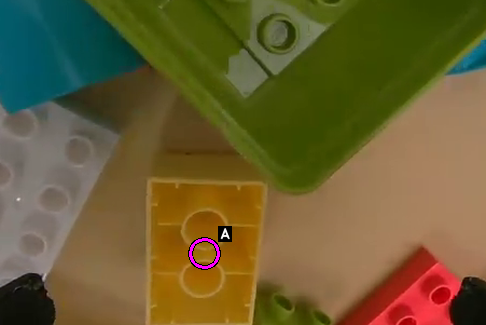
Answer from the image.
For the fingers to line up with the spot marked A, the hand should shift 0.5 in left.
